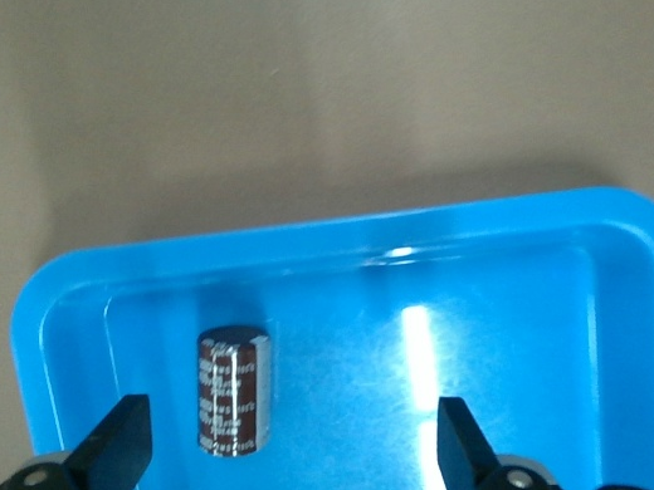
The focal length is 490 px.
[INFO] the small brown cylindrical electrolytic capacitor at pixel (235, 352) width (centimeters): 3
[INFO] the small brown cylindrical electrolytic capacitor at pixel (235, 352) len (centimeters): 5
